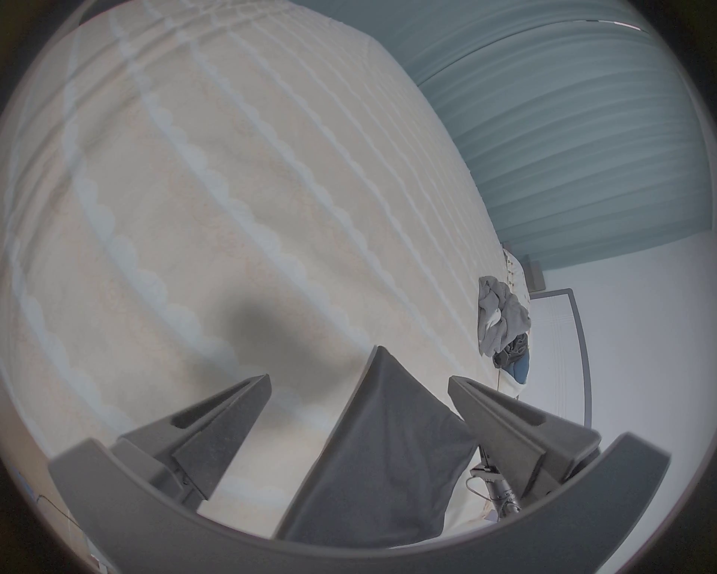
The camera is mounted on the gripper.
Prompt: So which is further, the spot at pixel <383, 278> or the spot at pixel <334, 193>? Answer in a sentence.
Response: The farther one is the spot at pixel <383, 278>.

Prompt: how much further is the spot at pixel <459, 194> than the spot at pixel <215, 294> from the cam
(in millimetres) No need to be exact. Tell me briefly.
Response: About 439 millimeters further away.

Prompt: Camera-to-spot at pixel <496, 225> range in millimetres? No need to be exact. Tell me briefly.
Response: Depth: 1263 millimeters.

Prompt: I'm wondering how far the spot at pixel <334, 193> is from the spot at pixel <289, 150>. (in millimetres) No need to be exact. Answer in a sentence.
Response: My estimate is 61 millimeters.

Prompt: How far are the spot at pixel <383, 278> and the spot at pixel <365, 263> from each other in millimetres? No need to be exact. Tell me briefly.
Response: 29 millimeters

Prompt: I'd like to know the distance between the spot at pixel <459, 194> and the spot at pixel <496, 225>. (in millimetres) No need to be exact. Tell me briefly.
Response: Straight line: 1050 millimeters.

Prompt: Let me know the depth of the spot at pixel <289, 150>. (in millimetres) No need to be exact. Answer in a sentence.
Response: That's 154 millimeters.

